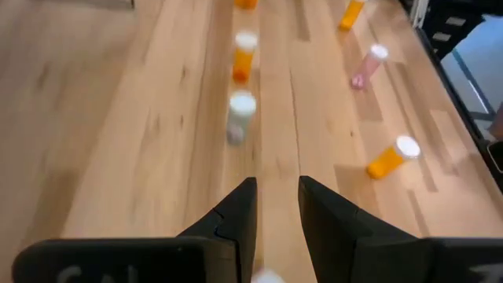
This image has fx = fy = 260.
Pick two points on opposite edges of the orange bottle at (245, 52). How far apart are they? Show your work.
True size ≈ 6.8 cm
Edge pixels: (243, 83), (247, 31)
Size in pixels = √((247 - 243)² + (83 - 31)²) = 52 px
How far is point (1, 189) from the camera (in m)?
0.224
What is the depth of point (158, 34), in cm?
36.3
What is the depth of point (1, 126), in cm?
25.2
